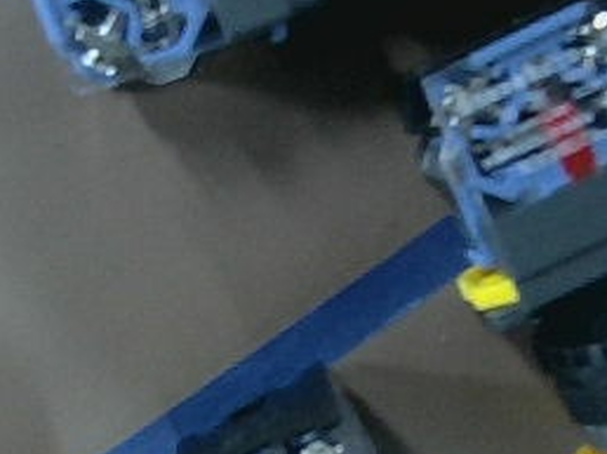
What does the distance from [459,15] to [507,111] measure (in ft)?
0.105

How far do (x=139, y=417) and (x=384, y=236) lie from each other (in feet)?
0.175

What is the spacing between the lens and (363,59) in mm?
183

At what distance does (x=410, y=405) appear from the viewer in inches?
7.55

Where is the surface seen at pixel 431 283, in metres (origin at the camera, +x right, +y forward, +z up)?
(0.022, 0.189, -0.010)

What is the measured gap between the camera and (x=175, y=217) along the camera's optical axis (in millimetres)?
185

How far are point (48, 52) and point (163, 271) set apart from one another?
0.041 m

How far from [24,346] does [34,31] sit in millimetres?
53

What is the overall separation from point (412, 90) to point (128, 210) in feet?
0.175

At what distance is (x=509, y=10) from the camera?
0.600 feet

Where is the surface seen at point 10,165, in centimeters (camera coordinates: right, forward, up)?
(-4.9, 18.2, 1.0)

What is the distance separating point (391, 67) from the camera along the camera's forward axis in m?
0.183

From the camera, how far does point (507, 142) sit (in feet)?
0.514

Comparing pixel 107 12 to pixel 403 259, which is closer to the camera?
pixel 107 12

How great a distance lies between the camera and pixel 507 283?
0.162 m

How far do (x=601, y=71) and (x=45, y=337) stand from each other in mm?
101

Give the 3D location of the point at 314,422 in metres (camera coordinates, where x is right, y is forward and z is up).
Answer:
(0.002, 0.163, -0.029)

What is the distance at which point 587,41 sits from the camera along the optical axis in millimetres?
156

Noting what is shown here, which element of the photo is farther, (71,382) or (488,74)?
(71,382)

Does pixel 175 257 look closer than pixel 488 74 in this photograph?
No

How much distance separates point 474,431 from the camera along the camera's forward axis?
193 millimetres
